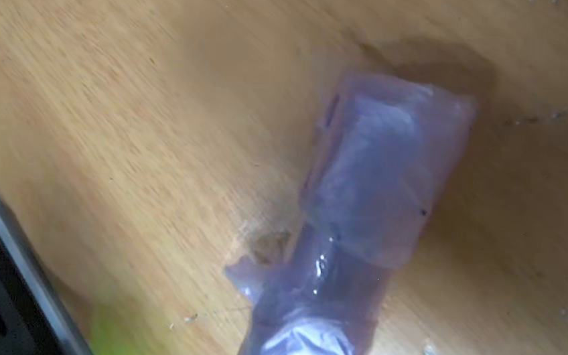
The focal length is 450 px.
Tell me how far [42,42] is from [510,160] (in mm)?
210

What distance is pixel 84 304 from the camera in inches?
8.04

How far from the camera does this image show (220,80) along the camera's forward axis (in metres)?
0.180

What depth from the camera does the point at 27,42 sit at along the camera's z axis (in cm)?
21.5

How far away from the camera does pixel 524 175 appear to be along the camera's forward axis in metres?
0.148

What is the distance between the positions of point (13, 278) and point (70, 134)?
0.248ft

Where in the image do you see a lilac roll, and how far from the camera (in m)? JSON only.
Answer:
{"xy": [347, 248], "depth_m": 0.135}

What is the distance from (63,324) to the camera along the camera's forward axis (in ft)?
0.675

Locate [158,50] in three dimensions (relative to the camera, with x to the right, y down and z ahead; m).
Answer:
(-0.056, -0.052, 0.189)

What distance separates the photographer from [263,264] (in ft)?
0.523

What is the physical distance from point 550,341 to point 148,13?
7.18 inches

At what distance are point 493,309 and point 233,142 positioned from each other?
101 mm

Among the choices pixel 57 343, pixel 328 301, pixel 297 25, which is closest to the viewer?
pixel 328 301

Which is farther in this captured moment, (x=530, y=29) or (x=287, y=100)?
(x=287, y=100)

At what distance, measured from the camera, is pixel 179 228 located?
187mm

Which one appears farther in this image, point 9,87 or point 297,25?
point 9,87

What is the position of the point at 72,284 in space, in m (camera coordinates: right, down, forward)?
(-0.103, 0.048, 0.206)

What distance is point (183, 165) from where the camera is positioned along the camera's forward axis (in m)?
0.186
